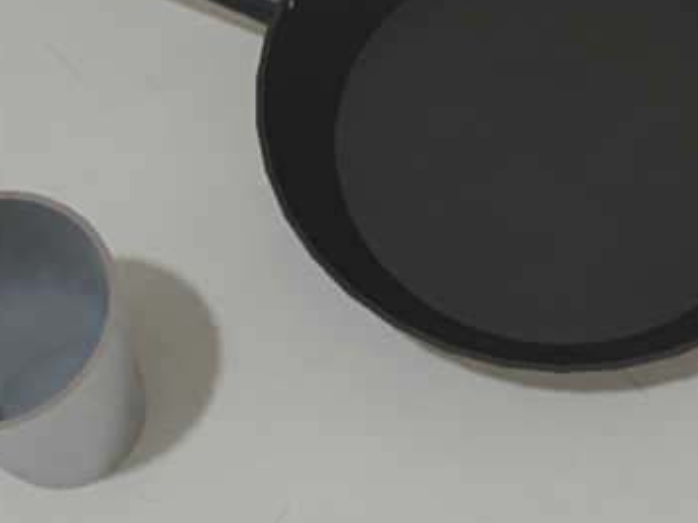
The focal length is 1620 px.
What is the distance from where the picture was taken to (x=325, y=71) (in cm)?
66.8

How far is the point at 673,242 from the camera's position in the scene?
0.634 metres

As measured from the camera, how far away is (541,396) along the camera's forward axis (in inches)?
24.33

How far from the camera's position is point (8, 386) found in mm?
637

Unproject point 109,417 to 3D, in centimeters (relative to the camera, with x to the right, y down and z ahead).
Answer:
(-8.3, 5.4, 57.2)

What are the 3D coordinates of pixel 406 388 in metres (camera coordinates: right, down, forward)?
(0.022, 0.049, 0.625)

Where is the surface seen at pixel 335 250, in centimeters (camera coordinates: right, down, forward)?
(-0.5, -0.4, 61.7)

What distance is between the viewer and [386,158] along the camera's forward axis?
66.2cm

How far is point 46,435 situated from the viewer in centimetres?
54.2

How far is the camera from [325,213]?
634 mm

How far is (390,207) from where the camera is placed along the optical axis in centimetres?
65.3

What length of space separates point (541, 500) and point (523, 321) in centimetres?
7.0

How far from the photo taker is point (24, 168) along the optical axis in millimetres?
681
